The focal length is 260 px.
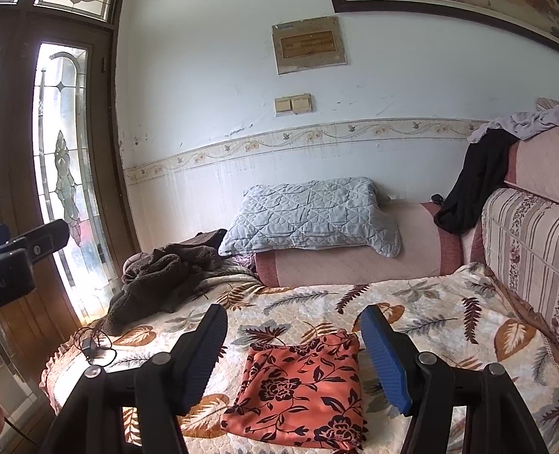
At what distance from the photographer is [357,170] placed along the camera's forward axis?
106.7cm

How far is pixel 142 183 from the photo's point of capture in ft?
4.48

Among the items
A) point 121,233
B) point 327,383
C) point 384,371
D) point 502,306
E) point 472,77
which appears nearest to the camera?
point 384,371

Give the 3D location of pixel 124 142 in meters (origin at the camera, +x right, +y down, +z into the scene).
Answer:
(-0.935, -0.518, 1.262)

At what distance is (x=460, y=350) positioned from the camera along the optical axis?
417mm

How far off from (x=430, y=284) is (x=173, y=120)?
1417mm

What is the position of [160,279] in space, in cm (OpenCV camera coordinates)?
(-41.8, 17.9, 81.0)

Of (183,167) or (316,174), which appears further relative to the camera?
(183,167)

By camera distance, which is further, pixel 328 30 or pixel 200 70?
pixel 200 70

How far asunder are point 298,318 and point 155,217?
44.08 inches

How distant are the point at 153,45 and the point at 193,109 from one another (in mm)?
566

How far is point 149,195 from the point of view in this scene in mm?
1375

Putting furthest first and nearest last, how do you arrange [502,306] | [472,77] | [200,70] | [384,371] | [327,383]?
[200,70]
[472,77]
[502,306]
[327,383]
[384,371]

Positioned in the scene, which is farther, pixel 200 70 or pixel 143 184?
pixel 143 184

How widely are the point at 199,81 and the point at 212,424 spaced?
139.5cm

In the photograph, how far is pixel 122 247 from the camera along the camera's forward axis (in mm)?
1267

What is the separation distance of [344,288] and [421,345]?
374 mm

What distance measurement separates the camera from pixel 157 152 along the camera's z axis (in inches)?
50.77

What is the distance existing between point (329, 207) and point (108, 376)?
2.783 ft

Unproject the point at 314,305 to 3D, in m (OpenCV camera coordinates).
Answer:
(0.105, 0.238, 0.744)

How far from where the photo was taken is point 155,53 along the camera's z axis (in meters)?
1.11

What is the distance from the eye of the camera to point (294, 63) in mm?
1000

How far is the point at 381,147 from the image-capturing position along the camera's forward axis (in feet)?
3.33
